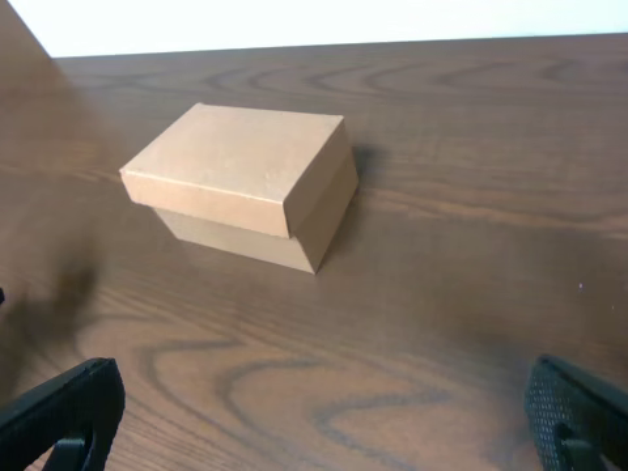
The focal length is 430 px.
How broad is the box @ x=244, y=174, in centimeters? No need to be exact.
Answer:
22
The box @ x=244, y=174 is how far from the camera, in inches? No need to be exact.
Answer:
15
